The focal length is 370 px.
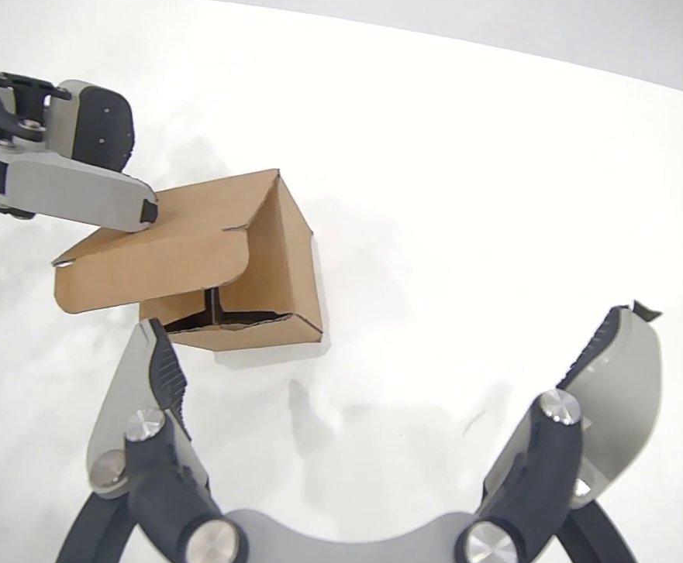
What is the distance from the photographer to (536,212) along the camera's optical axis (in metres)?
0.263

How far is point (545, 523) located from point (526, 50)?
1.324 meters

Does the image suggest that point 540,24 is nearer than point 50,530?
No

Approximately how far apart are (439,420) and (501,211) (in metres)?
0.154

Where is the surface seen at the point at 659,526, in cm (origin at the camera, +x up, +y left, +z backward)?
(-15.0, -19.4, -19.8)

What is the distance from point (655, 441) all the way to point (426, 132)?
0.880 ft

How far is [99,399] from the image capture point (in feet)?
0.888

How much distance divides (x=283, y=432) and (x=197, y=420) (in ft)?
0.200

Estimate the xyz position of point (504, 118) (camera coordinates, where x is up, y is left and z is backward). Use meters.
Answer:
(0.128, -0.125, -0.286)

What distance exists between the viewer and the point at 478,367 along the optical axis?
0.240 metres

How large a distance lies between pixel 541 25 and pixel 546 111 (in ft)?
3.627

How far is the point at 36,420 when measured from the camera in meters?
0.273

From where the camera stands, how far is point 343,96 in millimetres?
312

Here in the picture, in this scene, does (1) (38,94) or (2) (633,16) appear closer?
(1) (38,94)

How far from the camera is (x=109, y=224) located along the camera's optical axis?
0.169 meters

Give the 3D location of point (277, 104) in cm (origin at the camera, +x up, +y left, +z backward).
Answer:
(14.7, 5.6, -31.9)

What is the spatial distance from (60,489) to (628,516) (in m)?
0.377

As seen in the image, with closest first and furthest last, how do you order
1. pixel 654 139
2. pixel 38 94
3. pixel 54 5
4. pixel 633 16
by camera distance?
pixel 38 94
pixel 654 139
pixel 54 5
pixel 633 16

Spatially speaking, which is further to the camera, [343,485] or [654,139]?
[654,139]

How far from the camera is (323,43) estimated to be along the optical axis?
329 mm

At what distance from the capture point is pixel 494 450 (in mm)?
224

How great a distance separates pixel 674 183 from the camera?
0.829 feet

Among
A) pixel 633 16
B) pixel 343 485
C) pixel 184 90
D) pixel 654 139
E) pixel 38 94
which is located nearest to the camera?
pixel 38 94
